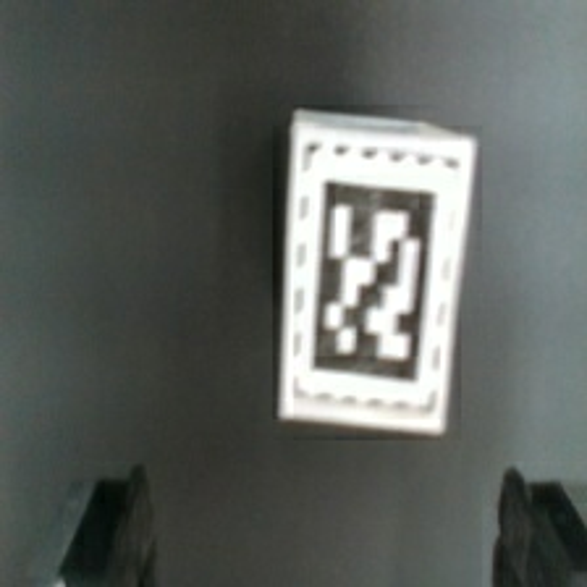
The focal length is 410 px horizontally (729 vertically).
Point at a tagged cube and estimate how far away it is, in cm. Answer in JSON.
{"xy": [378, 208], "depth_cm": 7.1}
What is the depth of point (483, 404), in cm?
11.2
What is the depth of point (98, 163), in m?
0.102
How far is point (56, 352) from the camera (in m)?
0.110
